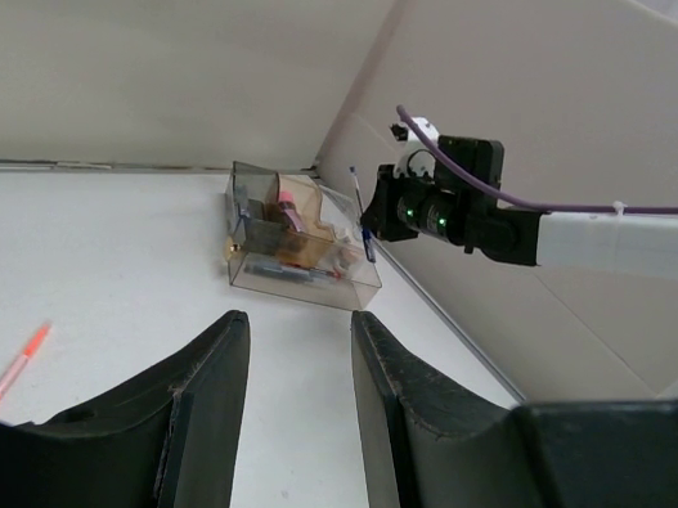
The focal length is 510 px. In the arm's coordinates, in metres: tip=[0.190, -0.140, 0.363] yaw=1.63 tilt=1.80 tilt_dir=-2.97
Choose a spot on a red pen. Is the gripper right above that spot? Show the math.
Red pen: at (25, 356)
Where the gripper would land: below the image
Offset right in the image ≈ -0.138 m
Offset up in the image ≈ 0.227 m
Image right, in the arm's axes = (cos(yaw), sin(yaw)) = (cos(1.63), sin(1.63)) = (-0.059, 0.998)
Image up, in the arm's axes = (-sin(yaw), cos(yaw)) = (-0.998, -0.059)
Move = offset right · image right + offset up · image up = -0.138 · (-0.059, 0.998) + 0.227 · (-0.998, -0.059) = (-0.218, -0.151) m
New position = tip + move = (0.190, -0.140) + (-0.218, -0.151) = (-0.028, -0.291) m
Distance to move = √((-0.218)² + (-0.151)²) = 0.265 m
Lined up (within 0.02 m)? 0.265 ≥ 0.02, so no
